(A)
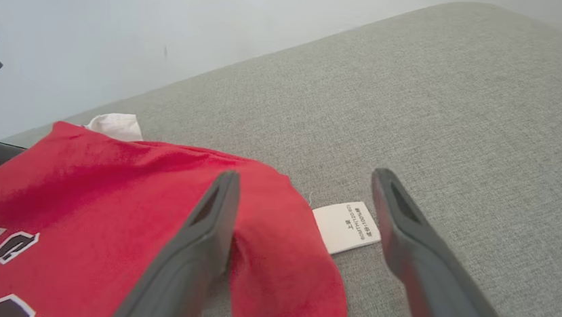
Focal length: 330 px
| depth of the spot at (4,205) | 23.0 centimeters |
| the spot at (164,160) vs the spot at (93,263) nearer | The spot at (93,263) |
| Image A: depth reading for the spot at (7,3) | 54.4 centimeters |
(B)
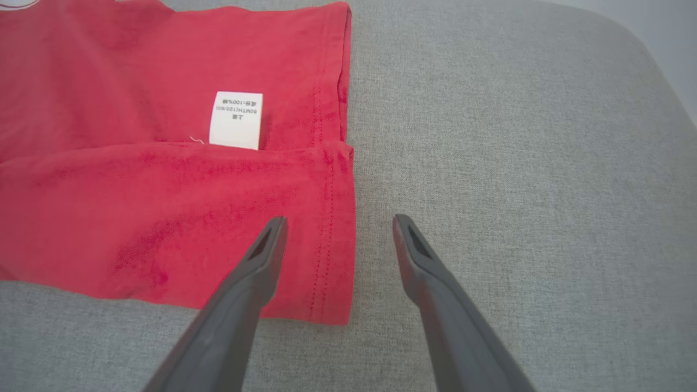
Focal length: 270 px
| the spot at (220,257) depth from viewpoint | 14.5 centimeters |
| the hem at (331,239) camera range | 14.8 centimeters |
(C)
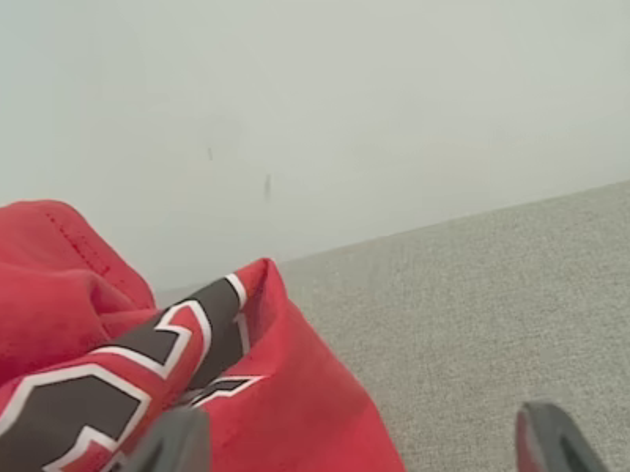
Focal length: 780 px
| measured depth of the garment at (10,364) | 19.1 centimeters |
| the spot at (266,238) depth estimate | 66.3 centimeters |
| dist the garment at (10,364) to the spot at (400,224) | 47.8 centimeters |
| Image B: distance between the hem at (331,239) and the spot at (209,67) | 16.2 centimeters |
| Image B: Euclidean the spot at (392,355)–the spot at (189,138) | 18.0 centimeters |
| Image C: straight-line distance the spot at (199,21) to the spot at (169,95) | 5.9 centimeters |
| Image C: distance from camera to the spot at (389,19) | 58.9 centimeters |
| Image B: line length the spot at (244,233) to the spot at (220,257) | 1.8 centimeters |
